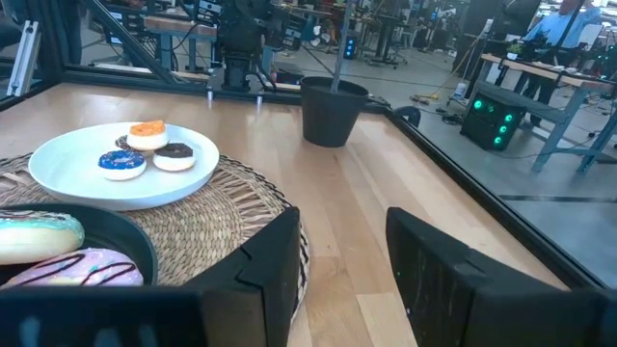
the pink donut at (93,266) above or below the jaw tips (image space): below
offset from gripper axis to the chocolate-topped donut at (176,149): left 7.0 inches; down 2.2 inches
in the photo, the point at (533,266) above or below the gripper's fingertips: below
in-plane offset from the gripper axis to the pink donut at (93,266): left 6.1 inches; down 3.0 inches
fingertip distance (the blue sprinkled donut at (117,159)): 13.3 inches
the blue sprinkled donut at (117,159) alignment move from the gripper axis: left 9.0 inches; down 2.1 inches
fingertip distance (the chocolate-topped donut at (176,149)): 13.5 inches
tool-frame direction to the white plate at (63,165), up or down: down
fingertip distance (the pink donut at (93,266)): 7.5 inches
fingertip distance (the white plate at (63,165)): 15.2 inches
